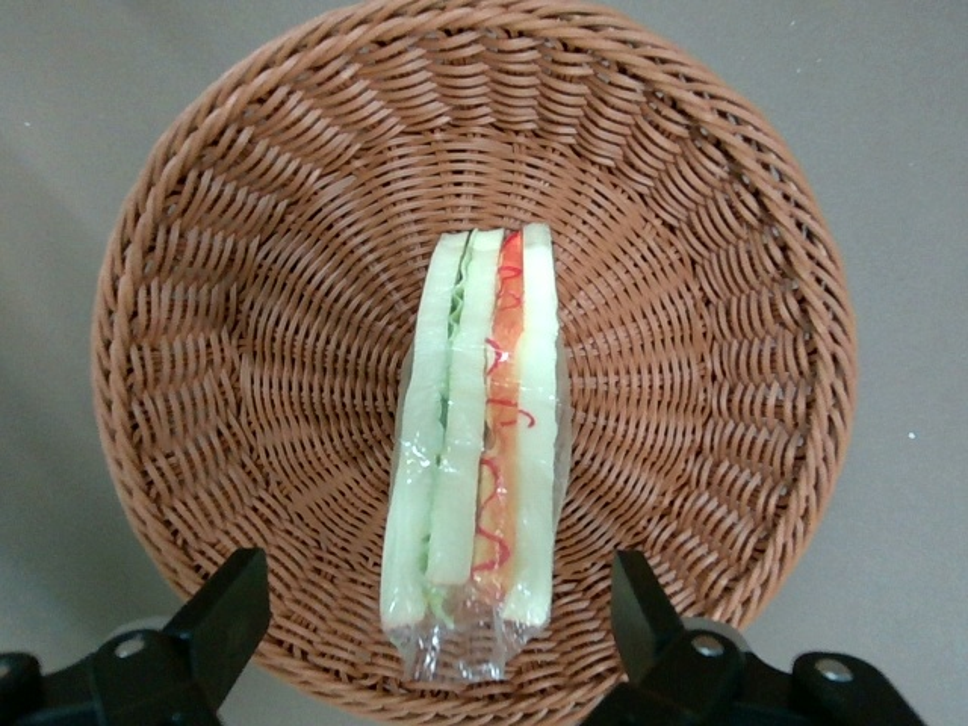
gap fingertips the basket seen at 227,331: 16.2 centimetres
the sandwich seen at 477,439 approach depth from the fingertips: 2.1 centimetres
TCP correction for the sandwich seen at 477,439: Right by 0.9 centimetres / up by 2.8 centimetres
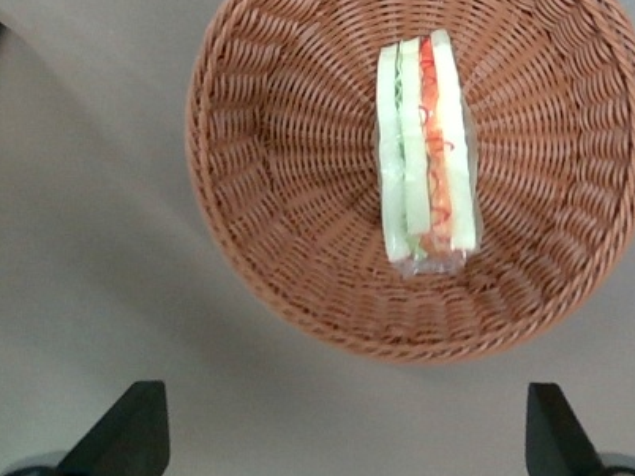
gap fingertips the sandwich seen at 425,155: 19.2 centimetres
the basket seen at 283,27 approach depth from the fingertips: 26.1 centimetres
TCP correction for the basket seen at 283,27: Left by 6.1 centimetres / up by 12.0 centimetres
